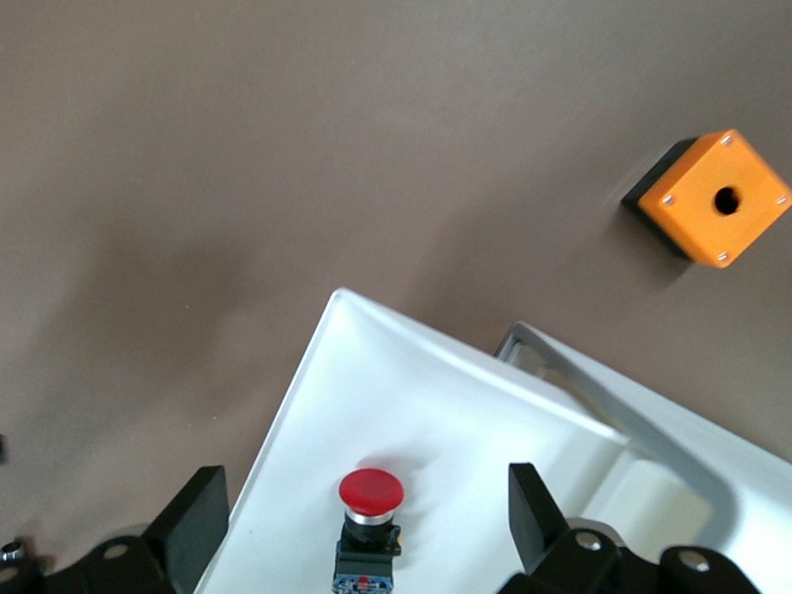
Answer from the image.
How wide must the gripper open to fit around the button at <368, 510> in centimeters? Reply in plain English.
Approximately 3.8 cm.

